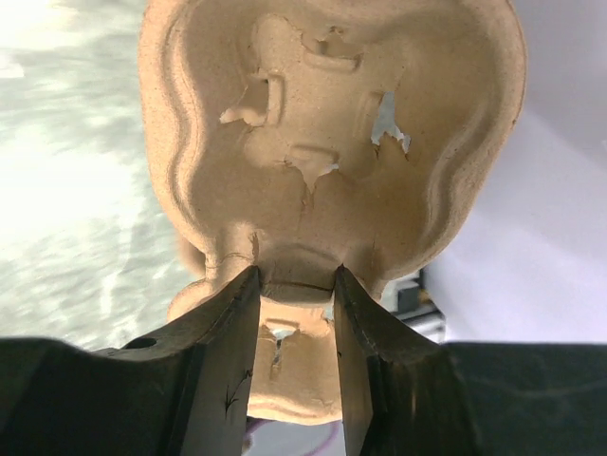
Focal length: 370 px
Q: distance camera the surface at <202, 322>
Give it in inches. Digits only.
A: 3.4
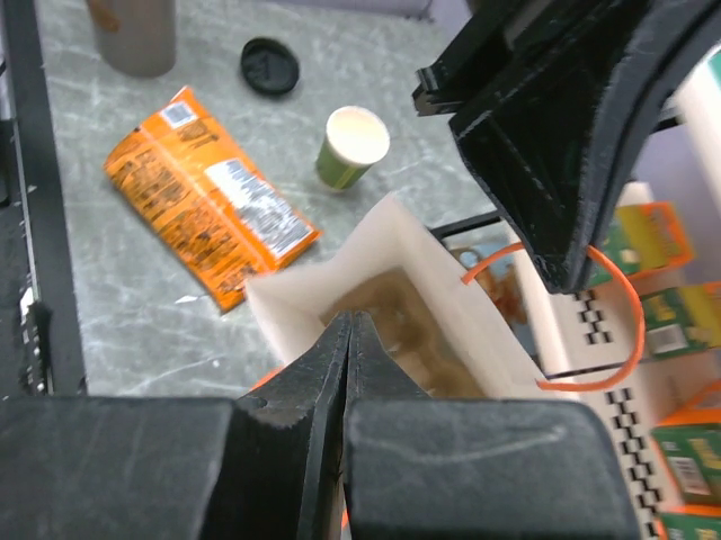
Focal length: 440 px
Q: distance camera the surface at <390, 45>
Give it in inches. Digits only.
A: 33.4
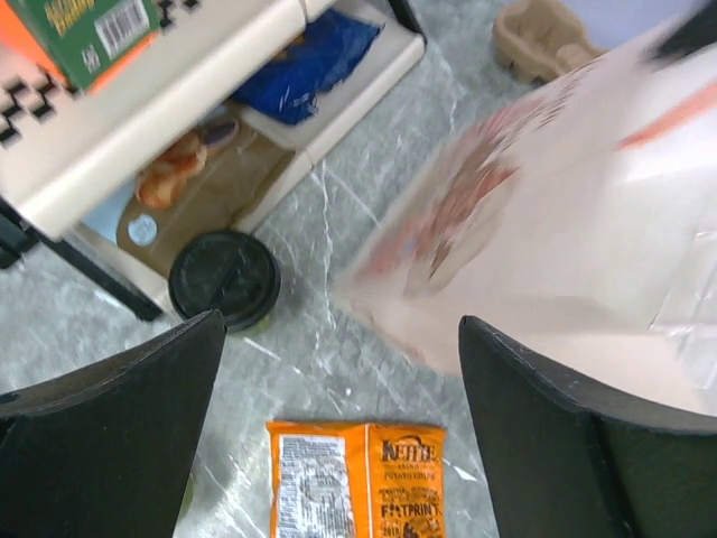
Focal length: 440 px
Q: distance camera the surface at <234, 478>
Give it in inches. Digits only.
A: 16.3
